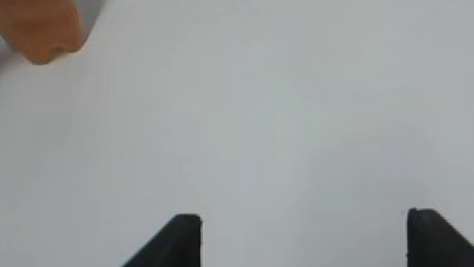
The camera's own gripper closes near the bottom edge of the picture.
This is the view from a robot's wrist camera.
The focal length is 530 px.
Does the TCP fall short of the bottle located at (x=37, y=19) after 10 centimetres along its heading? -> Yes.
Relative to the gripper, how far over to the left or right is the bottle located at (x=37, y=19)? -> 204 millimetres left.
